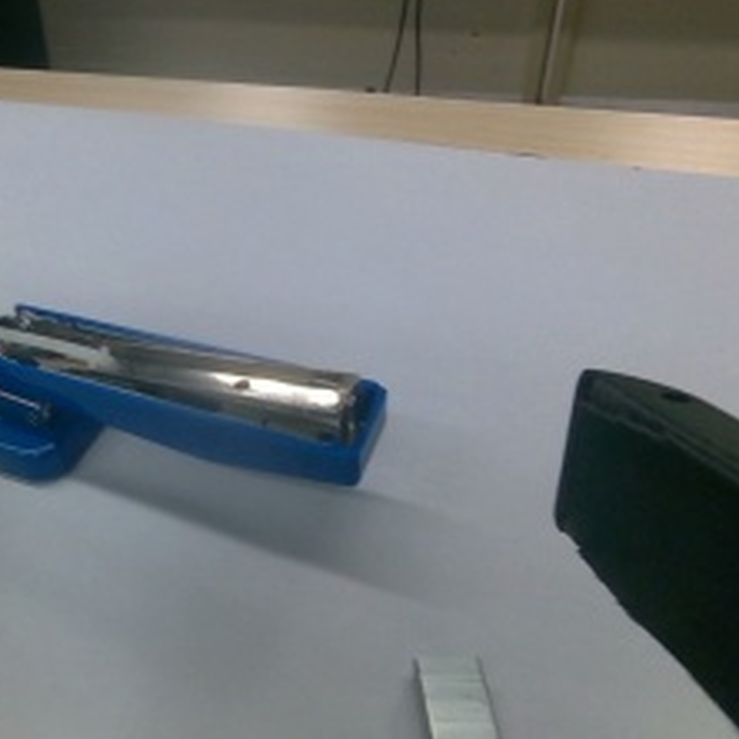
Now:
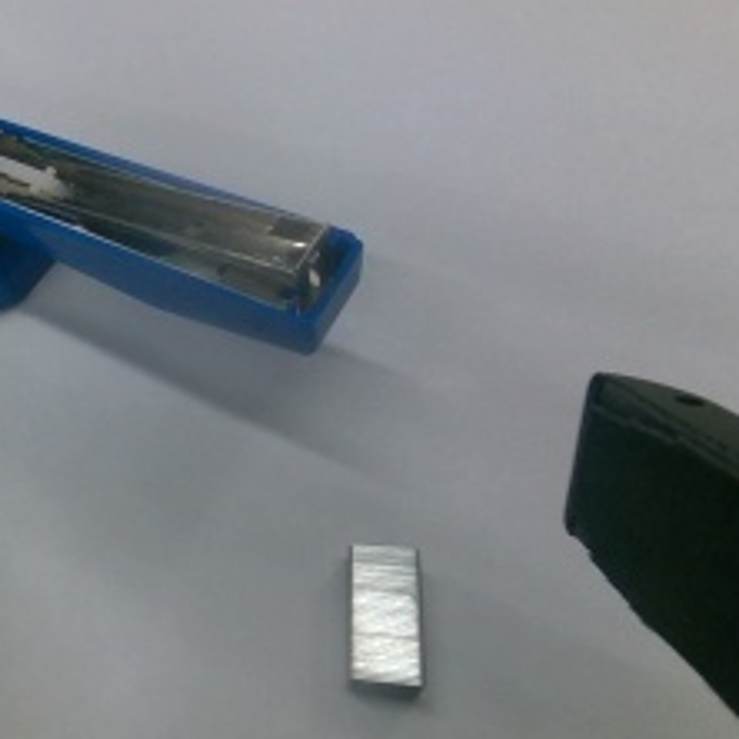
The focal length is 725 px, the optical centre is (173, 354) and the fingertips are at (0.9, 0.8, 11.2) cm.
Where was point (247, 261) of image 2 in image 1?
[290, 407]
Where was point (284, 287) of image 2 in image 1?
[324, 433]
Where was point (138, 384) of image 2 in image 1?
[190, 535]
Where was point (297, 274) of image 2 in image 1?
[337, 417]
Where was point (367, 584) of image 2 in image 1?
[437, 693]
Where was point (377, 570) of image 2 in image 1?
[444, 680]
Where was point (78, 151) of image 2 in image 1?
[128, 333]
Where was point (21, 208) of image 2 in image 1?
[81, 380]
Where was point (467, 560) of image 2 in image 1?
[525, 670]
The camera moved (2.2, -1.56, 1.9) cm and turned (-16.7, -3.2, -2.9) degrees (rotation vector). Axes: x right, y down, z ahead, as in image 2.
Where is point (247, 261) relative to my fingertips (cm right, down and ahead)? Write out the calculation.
Match in image 1: (290, 407)
Lens distortion: small
With the camera's turn undone = (290, 407) rotated by (16.7, 3.2, 2.9) degrees = (338, 200)
Parallax in x = 338 - 247 = 91 px
Pixels from centre = 338 - 173 = 165 px
Depth = (focal length × move right - pixels from centre × move ahead) / parallax = (725 × 2.2 - 165 × 1.9) / 91 = (1595 - 313.5) / 91 = 1281.5 / 91 = 14.1 cm
Right of the camera = (x - centre x) × depth / focal length = (247 - 173) × 14.1 / 725 = 1.4 cm
Down from the camera = (y - centre y) × depth / focal length = (261 - 354) × 14.1 / 725 = -1.8 cm
From the fingertips = (right, down, depth) - fingertips = (1.4, -1.8, 14.1) - (0.9, 0.8, 11.2) = (0.5, -2.6, 2.9) cm
If I closed now, would that point be between the fingertips? no
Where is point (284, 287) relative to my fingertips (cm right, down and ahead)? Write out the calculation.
Match in image 1: (324, 433)
Lens distortion: small
With the camera's turn undone = (324, 433) rotated by (16.7, 3.2, 2.9) degrees = (370, 228)
Parallax in x = 370 - 284 = 86 px
Pixels from centre = 370 - 173 = 197 px
Depth = (focal length × move right - pixels from centre × move ahead) / parallax = (725 × 2.2 - 197 × 1.9) / 86 = (1595 - 374.3) / 86 = 1220.7 / 86 = 14.2 cm
Right of the camera = (x - centre x) × depth / focal length = (284 - 173) × 14.2 / 725 = 2.2 cm
Down from the camera = (y - centre y) × depth / focal length = (287 - 354) × 14.2 / 725 = -1.3 cm
From the fingertips = (right, down, depth) - fingertips = (2.2, -1.3, 14.2) - (0.9, 0.8, 11.2) = (1.3, -2.1, 3.0) cm
If I closed now, would that point be between the fingertips? no
